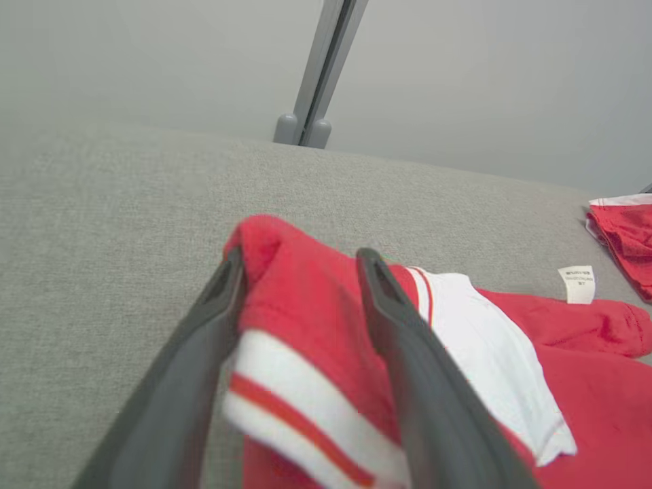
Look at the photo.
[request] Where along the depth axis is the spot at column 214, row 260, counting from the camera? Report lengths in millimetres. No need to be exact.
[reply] 230 mm
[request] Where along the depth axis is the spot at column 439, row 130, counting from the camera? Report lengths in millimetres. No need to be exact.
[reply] 733 mm
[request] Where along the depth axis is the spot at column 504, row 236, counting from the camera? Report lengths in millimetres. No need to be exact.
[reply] 356 mm
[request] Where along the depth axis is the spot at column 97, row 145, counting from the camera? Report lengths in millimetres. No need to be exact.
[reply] 277 mm
